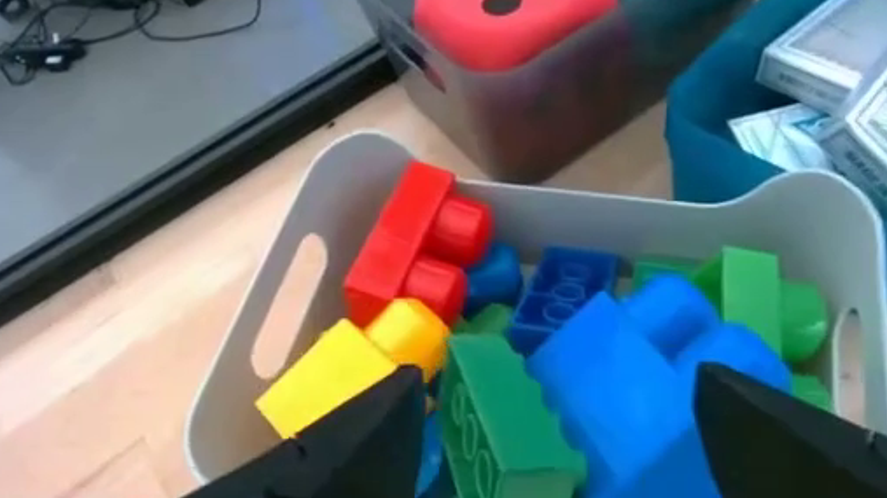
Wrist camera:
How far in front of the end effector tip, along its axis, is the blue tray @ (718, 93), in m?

0.180 metres

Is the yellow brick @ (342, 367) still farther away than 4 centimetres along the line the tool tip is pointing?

yep

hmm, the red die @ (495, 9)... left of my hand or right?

left

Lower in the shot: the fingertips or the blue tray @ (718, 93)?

the fingertips

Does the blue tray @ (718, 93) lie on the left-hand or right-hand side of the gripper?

right

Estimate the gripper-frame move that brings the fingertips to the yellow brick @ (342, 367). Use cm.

6.1 centimetres to the left, 3.1 centimetres down, 6.3 centimetres forward

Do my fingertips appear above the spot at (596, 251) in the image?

nope

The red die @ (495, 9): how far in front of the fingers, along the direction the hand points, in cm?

16.7 centimetres

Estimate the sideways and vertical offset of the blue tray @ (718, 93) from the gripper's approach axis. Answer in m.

0.089 metres to the right, 0.049 metres up

